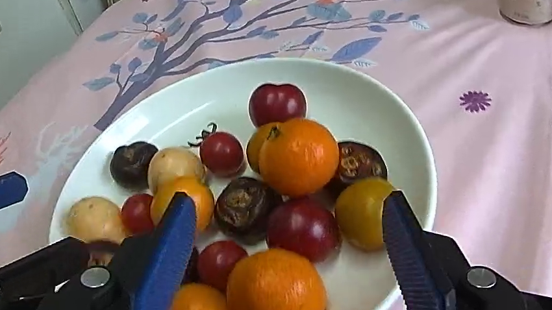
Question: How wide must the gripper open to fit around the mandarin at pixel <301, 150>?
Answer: 1.6 inches.

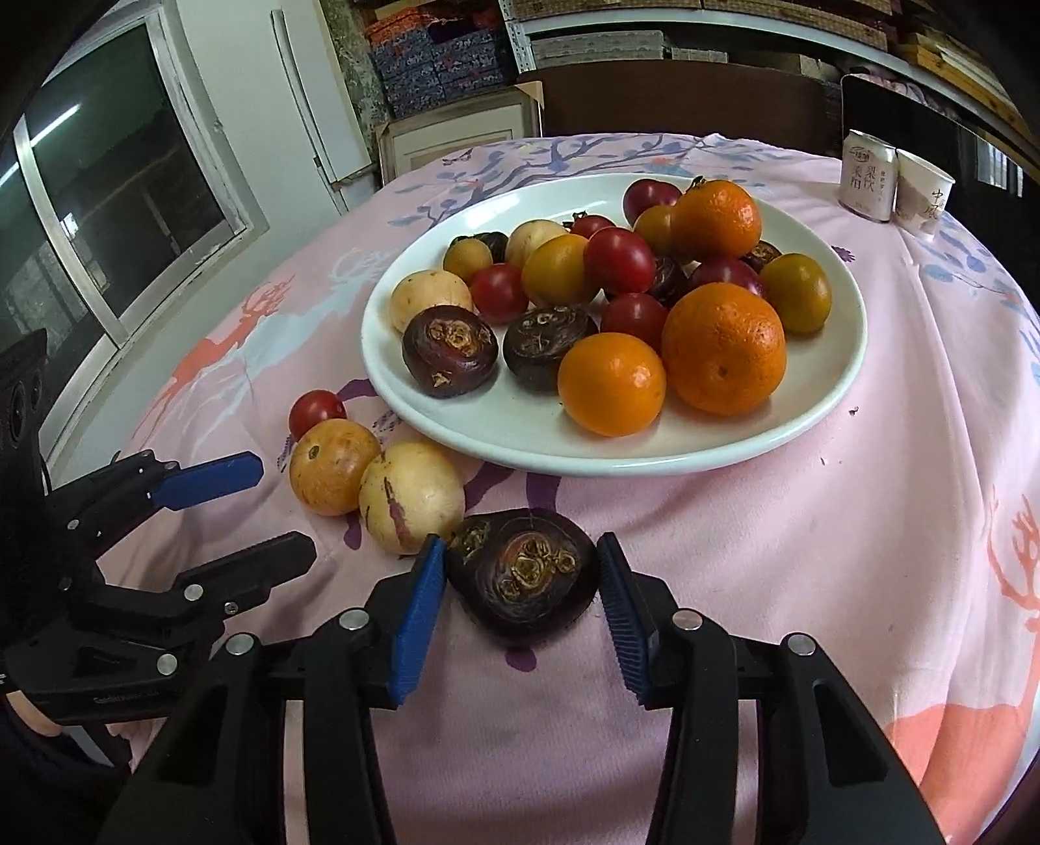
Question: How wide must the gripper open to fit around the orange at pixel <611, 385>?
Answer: 1.5 inches.

